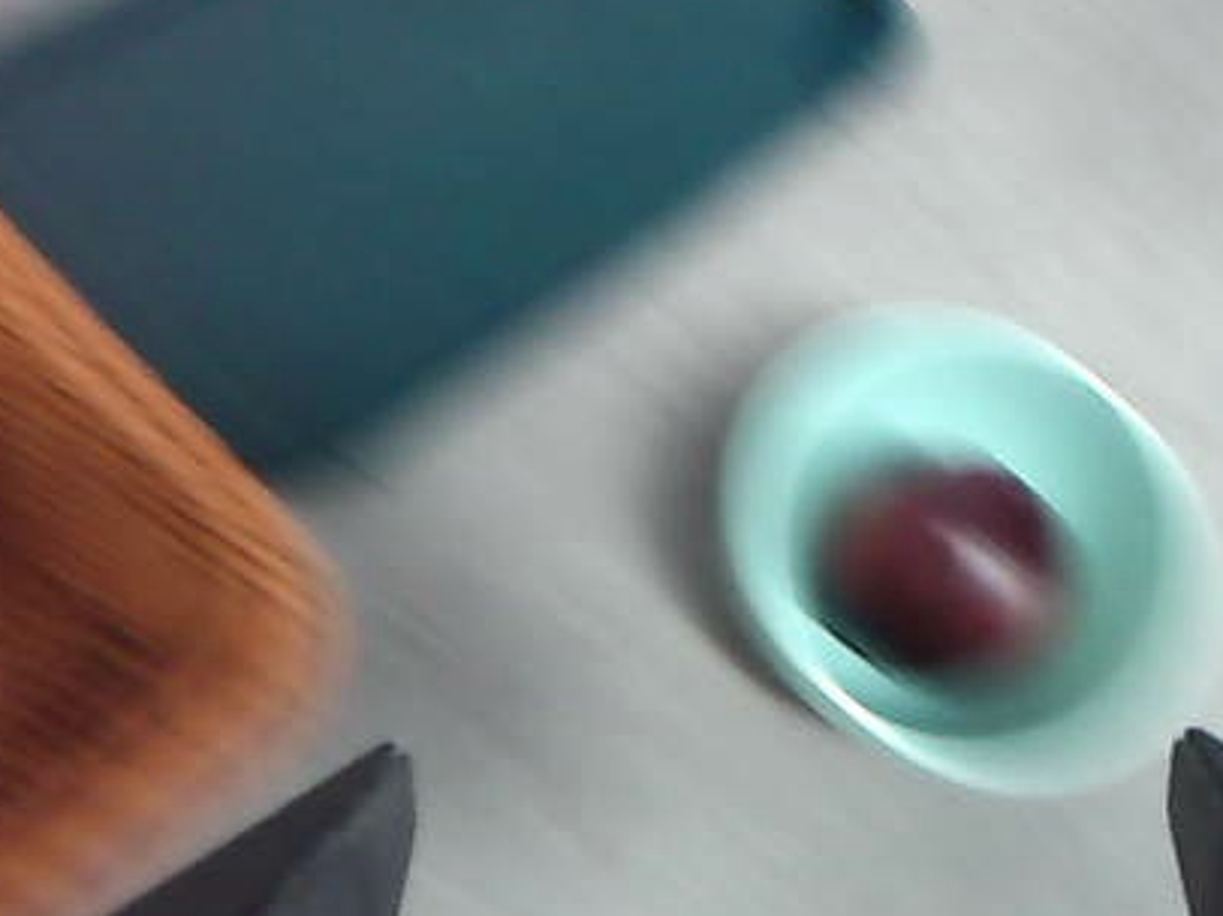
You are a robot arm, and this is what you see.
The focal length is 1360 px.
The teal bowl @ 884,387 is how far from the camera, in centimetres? 38.0 cm
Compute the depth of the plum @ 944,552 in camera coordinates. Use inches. 13.2 in
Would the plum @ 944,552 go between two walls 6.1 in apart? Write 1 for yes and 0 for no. 1
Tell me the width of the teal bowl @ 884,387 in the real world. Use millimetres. 159 mm
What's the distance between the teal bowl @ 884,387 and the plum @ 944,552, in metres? 0.063 m
